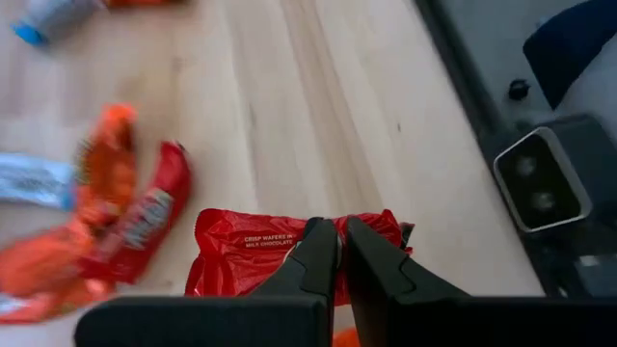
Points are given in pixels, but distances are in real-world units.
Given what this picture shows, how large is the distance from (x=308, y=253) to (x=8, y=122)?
27.5cm

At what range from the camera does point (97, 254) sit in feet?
0.547

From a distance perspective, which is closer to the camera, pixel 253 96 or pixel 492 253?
pixel 492 253

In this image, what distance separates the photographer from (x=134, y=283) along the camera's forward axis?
177 millimetres

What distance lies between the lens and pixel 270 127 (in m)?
0.208

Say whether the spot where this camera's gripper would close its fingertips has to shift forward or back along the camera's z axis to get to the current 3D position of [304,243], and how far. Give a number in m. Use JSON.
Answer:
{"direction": "back", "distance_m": 0.025}

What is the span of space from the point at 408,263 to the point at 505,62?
0.197 meters

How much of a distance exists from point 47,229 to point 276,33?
0.668 ft

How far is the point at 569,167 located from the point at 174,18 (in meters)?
0.276

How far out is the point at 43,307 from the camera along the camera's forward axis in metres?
0.171

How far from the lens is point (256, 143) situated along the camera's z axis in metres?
0.205

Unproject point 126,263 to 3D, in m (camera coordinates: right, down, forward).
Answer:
(-0.102, 0.048, 0.171)

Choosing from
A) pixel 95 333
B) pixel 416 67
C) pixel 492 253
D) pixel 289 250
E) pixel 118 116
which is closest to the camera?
pixel 95 333

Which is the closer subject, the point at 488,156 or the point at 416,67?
the point at 488,156

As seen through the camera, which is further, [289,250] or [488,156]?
[488,156]

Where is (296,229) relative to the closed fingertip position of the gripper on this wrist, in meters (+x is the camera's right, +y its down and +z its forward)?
(-0.016, 0.001, 0.006)

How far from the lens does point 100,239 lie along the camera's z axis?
0.178m

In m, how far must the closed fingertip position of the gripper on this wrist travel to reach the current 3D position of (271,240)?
0.026

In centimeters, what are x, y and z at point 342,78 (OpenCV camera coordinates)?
(2.2, -6.8, 21.6)

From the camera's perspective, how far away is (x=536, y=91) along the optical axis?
197mm

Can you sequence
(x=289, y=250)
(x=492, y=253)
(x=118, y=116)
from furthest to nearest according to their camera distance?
(x=118, y=116) → (x=492, y=253) → (x=289, y=250)

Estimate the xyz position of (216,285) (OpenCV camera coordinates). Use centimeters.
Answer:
(-3.4, 3.9, 11.1)

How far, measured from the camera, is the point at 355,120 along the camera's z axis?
0.670ft

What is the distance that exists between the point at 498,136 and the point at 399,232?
4.84 inches

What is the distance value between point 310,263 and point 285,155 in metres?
0.133

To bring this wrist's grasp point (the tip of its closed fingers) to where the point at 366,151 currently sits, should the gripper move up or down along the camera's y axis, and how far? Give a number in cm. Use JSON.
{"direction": "up", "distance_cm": 3.4}

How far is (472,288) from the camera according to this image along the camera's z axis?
0.542 feet
